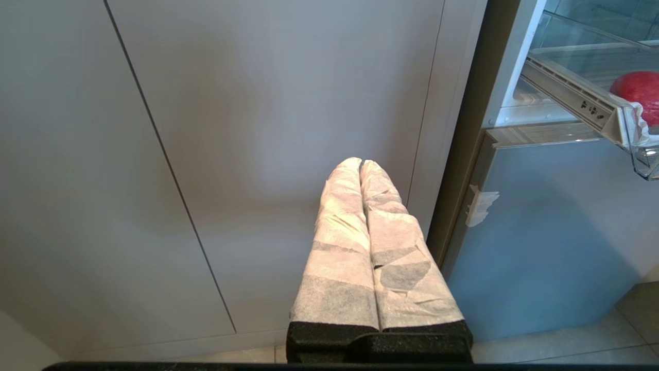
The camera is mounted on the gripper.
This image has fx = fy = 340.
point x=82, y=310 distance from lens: 807 mm
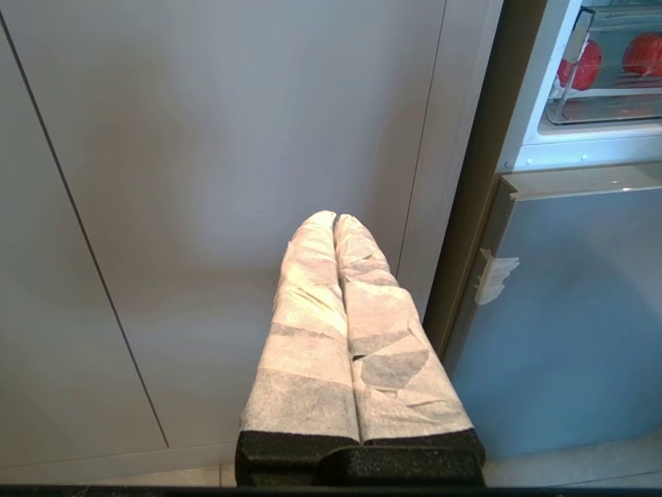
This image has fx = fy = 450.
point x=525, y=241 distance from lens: 638 mm
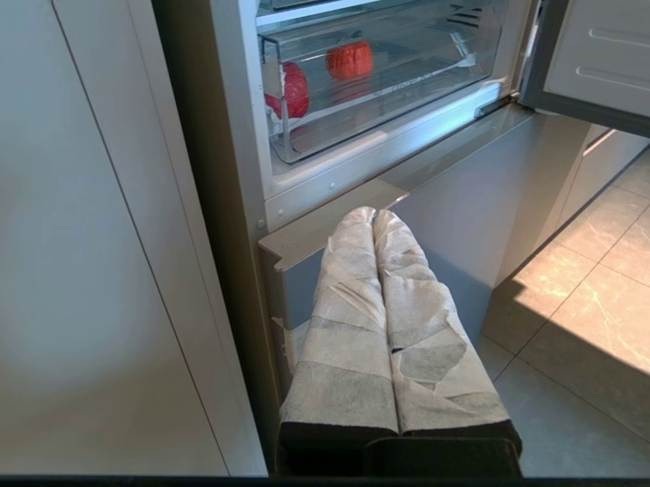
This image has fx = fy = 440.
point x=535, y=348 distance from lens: 1327 mm
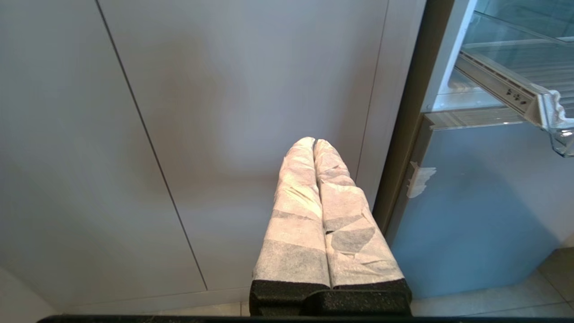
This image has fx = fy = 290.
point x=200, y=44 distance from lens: 473 mm
